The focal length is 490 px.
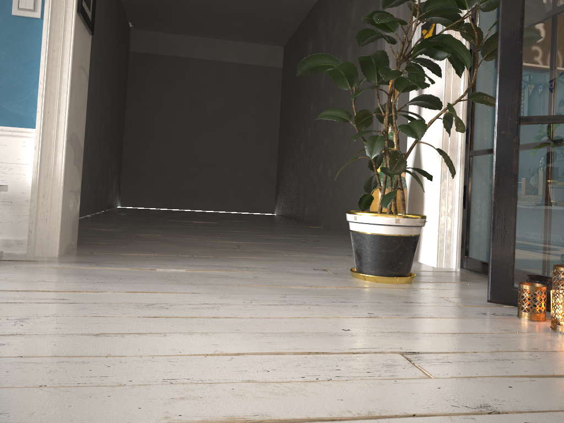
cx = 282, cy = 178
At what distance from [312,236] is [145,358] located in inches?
134

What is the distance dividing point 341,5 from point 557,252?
4475 mm

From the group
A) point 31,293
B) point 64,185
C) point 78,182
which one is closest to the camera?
point 31,293

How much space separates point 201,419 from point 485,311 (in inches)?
47.3

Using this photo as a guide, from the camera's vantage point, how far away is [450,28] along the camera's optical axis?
2.24 meters

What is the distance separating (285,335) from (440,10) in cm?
164

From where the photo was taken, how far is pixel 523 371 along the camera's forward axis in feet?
3.45

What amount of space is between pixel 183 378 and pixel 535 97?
4.84ft

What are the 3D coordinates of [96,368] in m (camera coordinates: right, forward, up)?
(-0.36, 0.93, -0.36)

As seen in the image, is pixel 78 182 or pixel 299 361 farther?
pixel 78 182

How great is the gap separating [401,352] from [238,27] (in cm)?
733

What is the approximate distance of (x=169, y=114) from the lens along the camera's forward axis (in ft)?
27.3

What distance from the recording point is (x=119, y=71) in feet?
23.4

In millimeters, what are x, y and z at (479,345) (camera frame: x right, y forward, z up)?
(499, 1231, -422)

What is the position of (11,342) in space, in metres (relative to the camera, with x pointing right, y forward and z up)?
(-0.59, 1.06, -0.36)

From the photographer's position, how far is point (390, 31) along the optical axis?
2.25 meters

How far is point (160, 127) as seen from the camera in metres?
8.27

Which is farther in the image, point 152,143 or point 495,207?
point 152,143

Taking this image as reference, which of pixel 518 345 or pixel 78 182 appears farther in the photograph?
pixel 78 182

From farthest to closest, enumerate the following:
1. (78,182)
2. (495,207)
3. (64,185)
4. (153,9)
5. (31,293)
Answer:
(153,9) → (78,182) → (64,185) → (495,207) → (31,293)

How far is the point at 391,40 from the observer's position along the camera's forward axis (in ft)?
7.46

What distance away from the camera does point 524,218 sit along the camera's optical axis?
1690 millimetres

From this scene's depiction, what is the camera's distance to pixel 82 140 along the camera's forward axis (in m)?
2.67
